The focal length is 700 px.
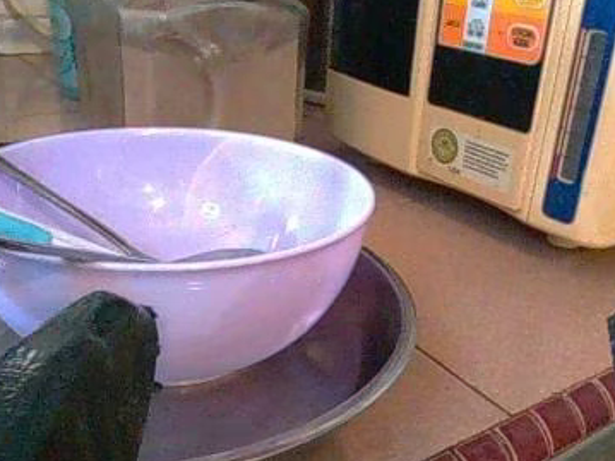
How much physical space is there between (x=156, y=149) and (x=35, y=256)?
0.125 metres

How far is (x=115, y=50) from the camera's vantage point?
0.371 metres

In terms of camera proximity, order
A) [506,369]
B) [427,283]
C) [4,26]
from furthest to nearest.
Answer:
1. [4,26]
2. [427,283]
3. [506,369]

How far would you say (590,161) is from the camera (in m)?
0.312

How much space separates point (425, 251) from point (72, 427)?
29.9cm

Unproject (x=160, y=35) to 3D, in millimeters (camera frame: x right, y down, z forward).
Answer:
(-75, -98, 357)

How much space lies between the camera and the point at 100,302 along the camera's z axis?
0.294 ft

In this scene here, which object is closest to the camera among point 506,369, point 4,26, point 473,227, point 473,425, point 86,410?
point 86,410

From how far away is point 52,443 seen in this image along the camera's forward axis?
67mm

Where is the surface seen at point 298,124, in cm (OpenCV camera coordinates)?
(-0.5, -6.3, 41.8)

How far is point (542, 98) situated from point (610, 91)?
0.034 m

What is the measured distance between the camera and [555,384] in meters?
0.258

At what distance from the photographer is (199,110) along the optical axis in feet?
1.244

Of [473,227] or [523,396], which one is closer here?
[523,396]

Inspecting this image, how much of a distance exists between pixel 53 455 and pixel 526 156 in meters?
0.306

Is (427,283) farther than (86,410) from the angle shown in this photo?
Yes

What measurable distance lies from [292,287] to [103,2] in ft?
0.783

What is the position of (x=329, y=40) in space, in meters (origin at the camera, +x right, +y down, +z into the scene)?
(0.014, -0.123, 0.453)

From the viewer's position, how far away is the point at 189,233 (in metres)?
0.294

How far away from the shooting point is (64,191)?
0.915 feet

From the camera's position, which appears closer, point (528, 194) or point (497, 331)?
point (497, 331)

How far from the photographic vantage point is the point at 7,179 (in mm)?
258

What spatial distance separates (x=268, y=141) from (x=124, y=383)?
222 millimetres
